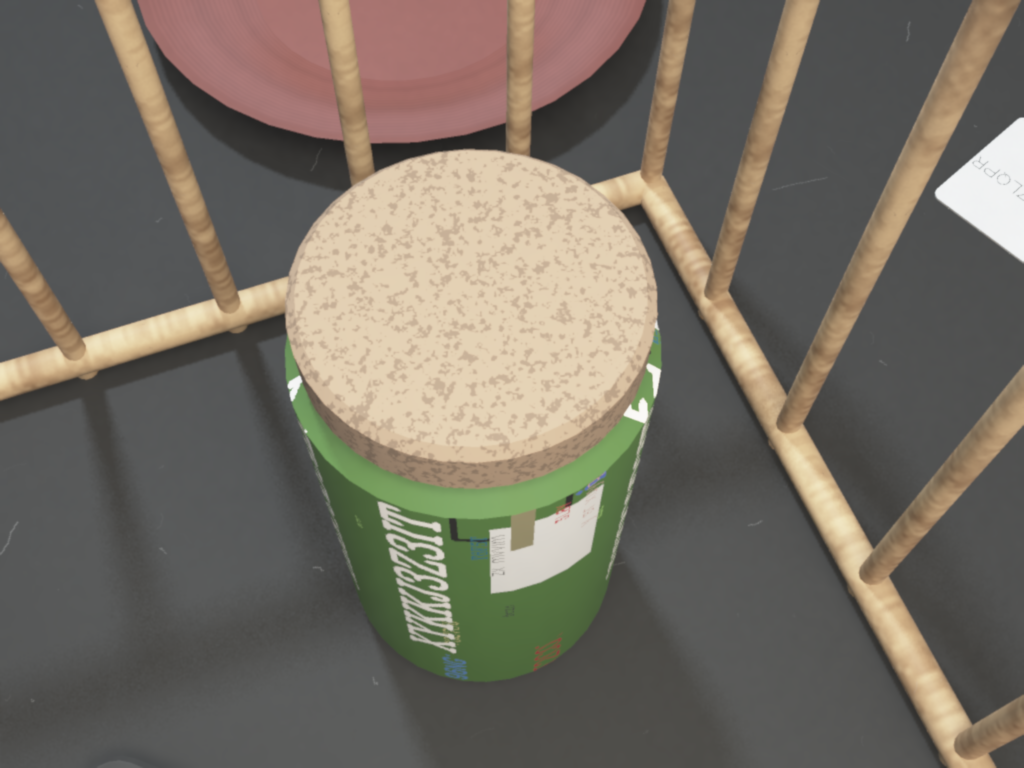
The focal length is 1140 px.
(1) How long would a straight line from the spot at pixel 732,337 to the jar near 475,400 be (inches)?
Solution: 7.0 inches
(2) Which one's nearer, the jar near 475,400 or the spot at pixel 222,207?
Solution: the jar near 475,400
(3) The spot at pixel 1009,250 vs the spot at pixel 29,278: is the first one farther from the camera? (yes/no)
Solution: yes
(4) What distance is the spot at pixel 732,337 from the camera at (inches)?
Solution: 14.0 inches
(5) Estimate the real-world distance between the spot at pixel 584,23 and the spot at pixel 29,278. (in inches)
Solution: 8.6 inches
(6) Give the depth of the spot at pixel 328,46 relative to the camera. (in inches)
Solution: 11.2 inches
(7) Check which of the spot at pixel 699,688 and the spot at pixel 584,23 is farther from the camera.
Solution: the spot at pixel 584,23
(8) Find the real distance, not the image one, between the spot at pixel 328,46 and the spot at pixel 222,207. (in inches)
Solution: 4.9 inches
